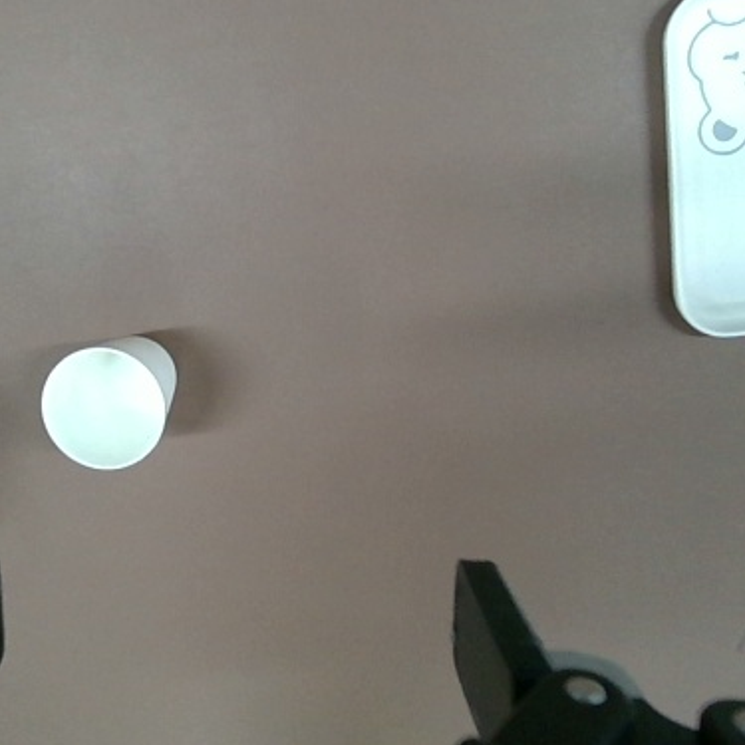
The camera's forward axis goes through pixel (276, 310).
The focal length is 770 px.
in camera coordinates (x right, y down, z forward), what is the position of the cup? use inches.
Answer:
(-4.0, 1.9, 18.2)
